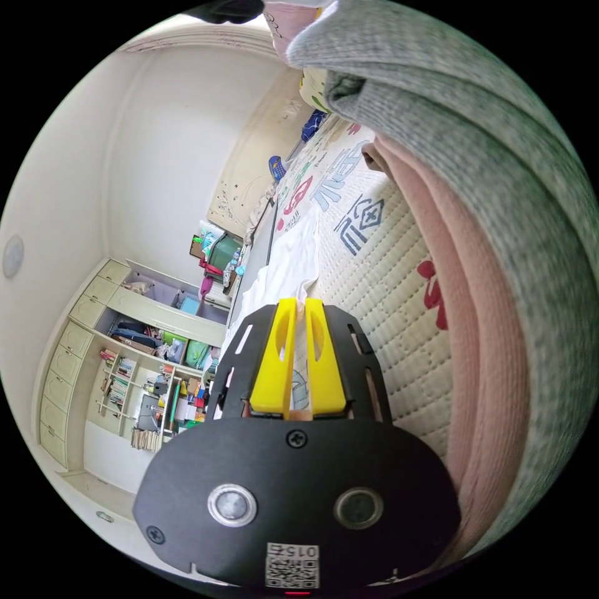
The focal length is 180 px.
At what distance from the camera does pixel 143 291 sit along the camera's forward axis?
2.53m

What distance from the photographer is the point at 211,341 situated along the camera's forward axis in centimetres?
273.8

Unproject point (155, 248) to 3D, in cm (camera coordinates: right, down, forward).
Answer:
(-244.2, -95.9, 230.2)

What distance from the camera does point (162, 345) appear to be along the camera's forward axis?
7.673ft

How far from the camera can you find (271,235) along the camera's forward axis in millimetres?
738

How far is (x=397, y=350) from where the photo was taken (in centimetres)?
11.7

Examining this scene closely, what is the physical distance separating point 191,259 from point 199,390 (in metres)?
2.09

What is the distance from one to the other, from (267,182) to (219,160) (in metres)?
0.70

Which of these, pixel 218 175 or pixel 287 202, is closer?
pixel 287 202

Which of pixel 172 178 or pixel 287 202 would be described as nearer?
pixel 287 202

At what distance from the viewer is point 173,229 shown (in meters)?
2.17

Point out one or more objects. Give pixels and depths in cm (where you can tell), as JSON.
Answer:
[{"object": "shirt", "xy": [292, 262]}, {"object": "cover", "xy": [387, 293], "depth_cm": 14.1}]

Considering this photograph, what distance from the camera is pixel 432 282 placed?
0.10 meters

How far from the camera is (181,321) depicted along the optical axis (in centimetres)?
262.3

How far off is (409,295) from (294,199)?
1.971 feet

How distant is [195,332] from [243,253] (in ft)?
5.61

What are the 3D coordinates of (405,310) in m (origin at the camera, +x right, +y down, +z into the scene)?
(0.081, 0.004, 0.120)

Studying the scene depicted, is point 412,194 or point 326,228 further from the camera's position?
point 326,228
